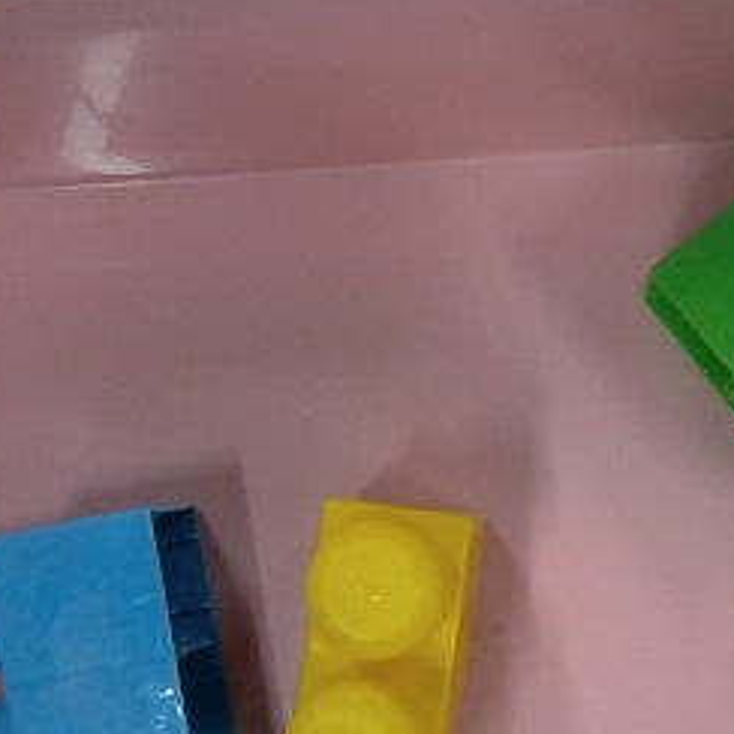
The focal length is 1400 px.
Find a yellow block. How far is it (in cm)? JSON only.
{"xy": [392, 576], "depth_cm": 27.3}
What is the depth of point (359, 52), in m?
0.27
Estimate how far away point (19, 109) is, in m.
0.28
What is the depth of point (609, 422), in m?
0.33
